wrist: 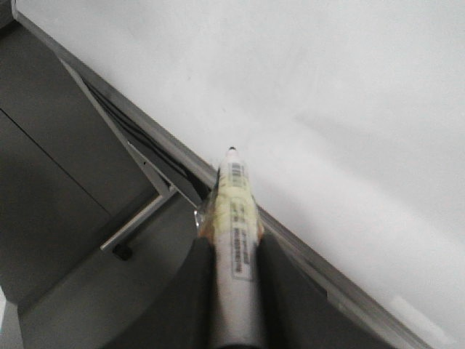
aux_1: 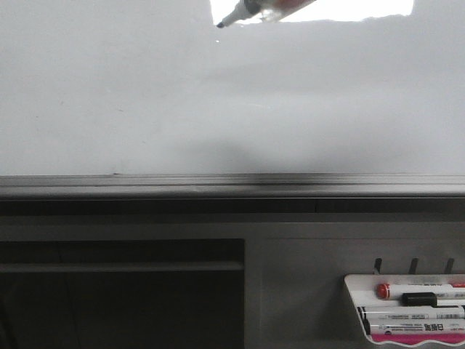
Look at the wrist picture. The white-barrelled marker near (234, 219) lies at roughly 11.4 cm from the camera.
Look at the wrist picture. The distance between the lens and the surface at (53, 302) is 123.4 cm.
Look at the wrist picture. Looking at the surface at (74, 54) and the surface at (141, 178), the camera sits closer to the surface at (74, 54).
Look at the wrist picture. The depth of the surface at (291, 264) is 9.4 cm.
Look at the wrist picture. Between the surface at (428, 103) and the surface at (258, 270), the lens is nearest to the surface at (258, 270).
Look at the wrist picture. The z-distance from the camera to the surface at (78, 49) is 53.2 cm.
